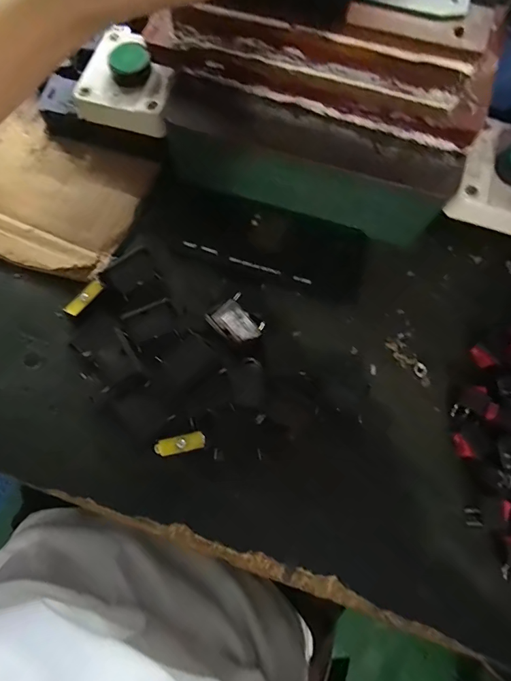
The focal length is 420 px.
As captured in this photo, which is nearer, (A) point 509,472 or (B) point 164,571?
(A) point 509,472

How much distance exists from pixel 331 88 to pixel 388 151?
5.2 cm

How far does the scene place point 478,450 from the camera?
0.899 feet

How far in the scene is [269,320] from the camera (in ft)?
0.96

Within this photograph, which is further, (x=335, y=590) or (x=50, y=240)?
(x=50, y=240)

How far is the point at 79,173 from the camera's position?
32.1 centimetres

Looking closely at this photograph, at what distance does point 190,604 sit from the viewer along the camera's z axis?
355 mm

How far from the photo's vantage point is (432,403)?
0.29 m

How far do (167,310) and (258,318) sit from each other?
0.215 feet

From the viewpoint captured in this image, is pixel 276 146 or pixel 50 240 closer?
pixel 276 146

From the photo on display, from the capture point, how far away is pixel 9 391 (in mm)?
283

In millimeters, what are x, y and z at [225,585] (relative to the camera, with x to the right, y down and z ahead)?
(-27, 209, 378)

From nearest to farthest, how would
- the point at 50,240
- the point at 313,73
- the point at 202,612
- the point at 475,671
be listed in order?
the point at 313,73
the point at 50,240
the point at 202,612
the point at 475,671

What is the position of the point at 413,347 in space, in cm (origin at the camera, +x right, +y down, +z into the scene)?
(11.0, 0.4, 30.3)

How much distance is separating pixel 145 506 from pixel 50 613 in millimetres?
73

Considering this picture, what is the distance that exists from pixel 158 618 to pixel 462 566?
0.22 m

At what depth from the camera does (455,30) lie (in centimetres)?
21.8

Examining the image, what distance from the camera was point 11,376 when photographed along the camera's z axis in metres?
0.28

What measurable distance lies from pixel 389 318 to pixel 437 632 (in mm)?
192

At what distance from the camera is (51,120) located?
12.38 inches

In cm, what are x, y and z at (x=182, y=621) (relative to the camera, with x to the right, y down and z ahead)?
(-5.7, 21.6, 34.0)

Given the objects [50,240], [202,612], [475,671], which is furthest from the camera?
[475,671]

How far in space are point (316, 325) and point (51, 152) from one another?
0.818ft
